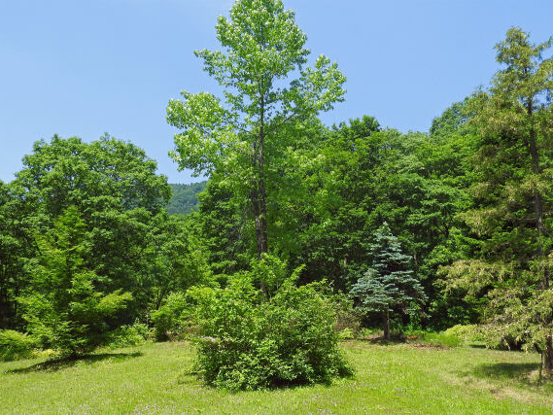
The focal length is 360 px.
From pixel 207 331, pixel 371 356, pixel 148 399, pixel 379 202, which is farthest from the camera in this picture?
pixel 379 202

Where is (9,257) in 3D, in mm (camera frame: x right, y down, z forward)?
(-22317, 4135, 29908)

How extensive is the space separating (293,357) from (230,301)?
8.40ft

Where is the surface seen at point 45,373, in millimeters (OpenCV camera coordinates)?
(-9915, 7123, 15351)

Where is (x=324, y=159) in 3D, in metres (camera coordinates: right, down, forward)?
(2.15, -2.15, 16.17)

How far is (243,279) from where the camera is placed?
12.0m

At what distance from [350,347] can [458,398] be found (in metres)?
10.9

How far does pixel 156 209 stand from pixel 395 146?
25499 millimetres

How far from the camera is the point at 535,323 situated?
11.0 meters

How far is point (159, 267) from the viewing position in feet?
92.9

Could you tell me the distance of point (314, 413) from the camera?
793 centimetres

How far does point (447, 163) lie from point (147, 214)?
27.8 meters

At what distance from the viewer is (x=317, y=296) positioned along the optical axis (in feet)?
38.4

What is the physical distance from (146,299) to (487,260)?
104 feet

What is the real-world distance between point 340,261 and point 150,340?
16.3 m

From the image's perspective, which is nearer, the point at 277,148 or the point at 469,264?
the point at 469,264

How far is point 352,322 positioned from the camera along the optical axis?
22978 millimetres

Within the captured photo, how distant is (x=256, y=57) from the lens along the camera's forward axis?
51.8 ft

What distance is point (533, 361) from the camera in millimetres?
14408

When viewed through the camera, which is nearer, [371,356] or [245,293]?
[245,293]

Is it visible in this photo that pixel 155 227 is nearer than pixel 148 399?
No

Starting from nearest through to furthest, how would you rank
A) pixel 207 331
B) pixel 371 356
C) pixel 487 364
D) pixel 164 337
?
pixel 207 331, pixel 487 364, pixel 371 356, pixel 164 337

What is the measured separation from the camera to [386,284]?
2332cm
